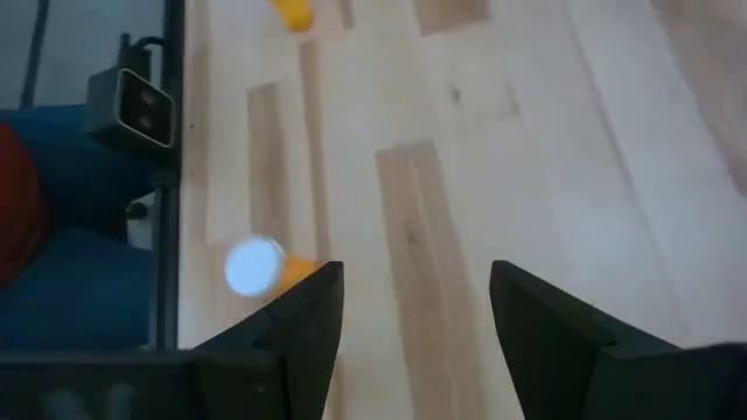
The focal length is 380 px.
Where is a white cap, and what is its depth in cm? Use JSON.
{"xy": [255, 260], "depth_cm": 16.8}
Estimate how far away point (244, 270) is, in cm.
16.7
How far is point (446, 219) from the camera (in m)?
0.218
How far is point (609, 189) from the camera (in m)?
0.201
